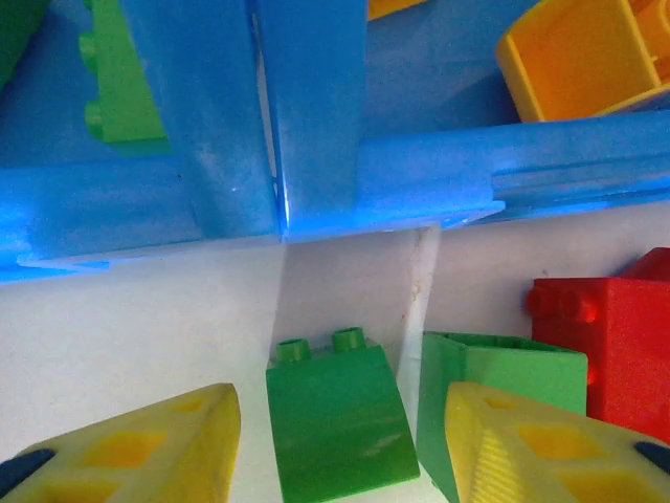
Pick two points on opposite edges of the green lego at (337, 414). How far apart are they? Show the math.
True span: about 3.1 cm
Edges: (272, 428), (401, 401)
Apparent span = sqrt((401 - 272)^2 + (428 - 401)^2) = 132 px
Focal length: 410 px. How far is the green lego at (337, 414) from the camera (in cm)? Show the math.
Distance = focal length * true span / apparent span = 410 * 3.1 / 132 = 9.6 cm
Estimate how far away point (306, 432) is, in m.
0.096
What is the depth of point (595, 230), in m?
0.136
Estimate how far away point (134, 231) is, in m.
0.063
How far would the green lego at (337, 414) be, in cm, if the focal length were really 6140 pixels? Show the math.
Distance = focal length * true span / apparent span = 6140 * 3.1 / 132 = 144.2 cm
